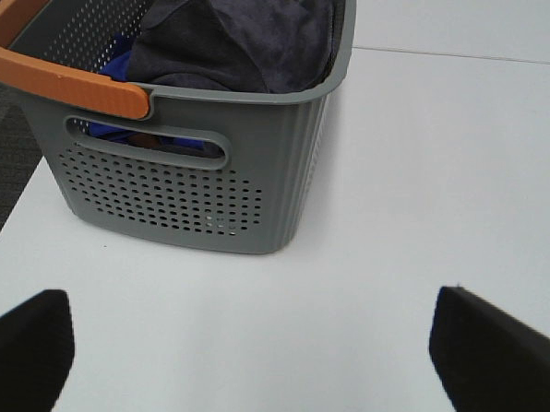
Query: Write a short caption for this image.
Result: Laundry basket on a white table
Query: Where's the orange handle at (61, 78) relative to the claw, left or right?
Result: left
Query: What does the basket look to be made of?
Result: Plastic
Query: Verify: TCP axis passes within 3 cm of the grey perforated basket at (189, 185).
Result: no
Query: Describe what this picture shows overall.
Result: A basket with small holes in its sides and a coloured handle stands on a plain white surface, holding dark grey and blue cloth. Two dark gripper fingers poke in from the lower left and lower right corners. The rest of the surface is empty.
